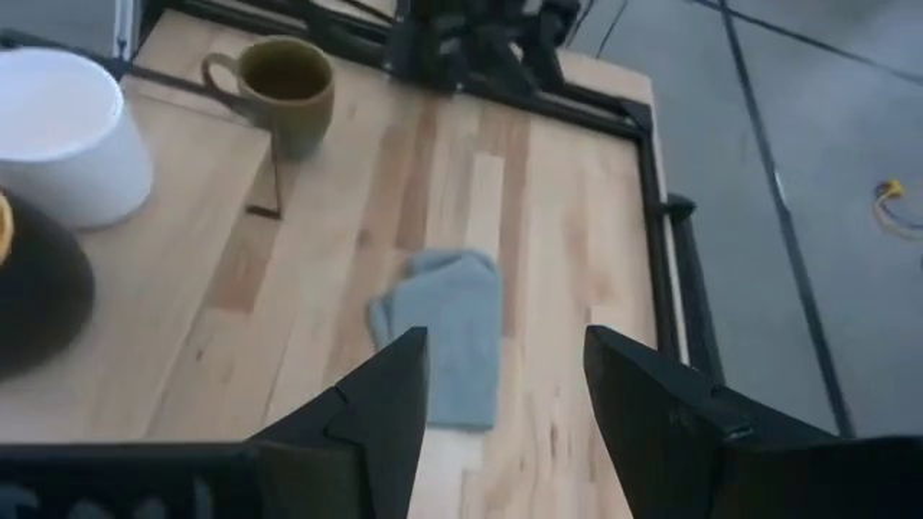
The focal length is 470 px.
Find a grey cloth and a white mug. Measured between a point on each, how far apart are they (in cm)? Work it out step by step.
Grey cloth: at (447, 300), depth ≈ 52.5 cm
White mug: at (75, 159), depth ≈ 27.7 cm
Gap across the image ≈ 24.0 cm
Depth gap = 52.5 − 27.7 = 24.8 cm
Distance = √(gap across the image² + depth gap²) = √(24.0² + 24.8²) = 34.5 cm
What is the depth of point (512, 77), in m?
0.490
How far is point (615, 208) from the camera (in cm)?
70.1
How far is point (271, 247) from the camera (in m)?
0.526
